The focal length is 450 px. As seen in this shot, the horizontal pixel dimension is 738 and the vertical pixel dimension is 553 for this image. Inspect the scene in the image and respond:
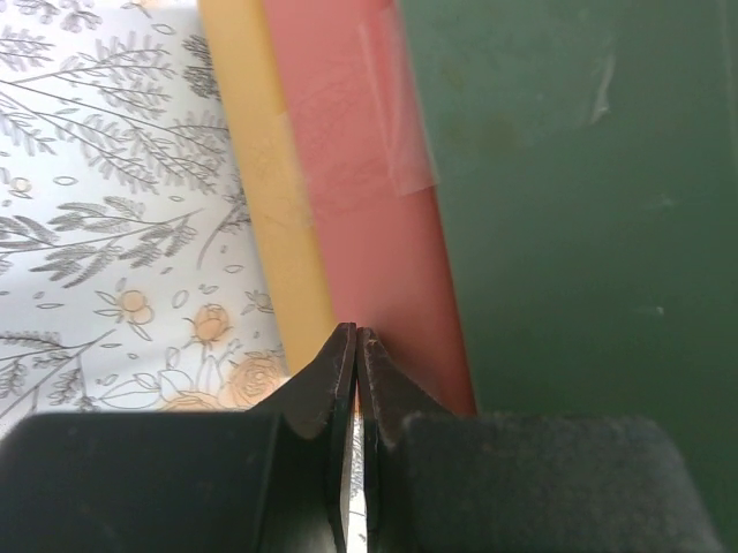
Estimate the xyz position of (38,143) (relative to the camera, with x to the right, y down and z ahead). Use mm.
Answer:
(-142, -61, 197)

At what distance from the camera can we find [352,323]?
0.152 meters

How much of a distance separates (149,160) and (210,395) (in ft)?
0.398

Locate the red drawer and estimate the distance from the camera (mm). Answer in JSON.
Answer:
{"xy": [369, 207], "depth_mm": 136}

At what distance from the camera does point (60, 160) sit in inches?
7.91

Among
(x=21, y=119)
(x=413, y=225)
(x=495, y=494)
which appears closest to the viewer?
(x=495, y=494)

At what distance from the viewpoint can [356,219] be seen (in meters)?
0.143

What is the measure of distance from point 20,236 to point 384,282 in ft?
0.543

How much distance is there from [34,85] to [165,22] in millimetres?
68

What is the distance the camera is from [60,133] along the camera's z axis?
201mm

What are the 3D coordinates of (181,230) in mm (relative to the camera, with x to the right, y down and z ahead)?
(-89, -25, 226)

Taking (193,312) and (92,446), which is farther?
(193,312)

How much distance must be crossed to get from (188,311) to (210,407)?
51 mm

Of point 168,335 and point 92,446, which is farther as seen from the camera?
point 168,335

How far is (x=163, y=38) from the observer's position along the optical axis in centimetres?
22.2

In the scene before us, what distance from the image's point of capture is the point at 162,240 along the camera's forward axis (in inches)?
8.71

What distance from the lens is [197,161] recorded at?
0.229m

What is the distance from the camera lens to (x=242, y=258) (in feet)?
0.790
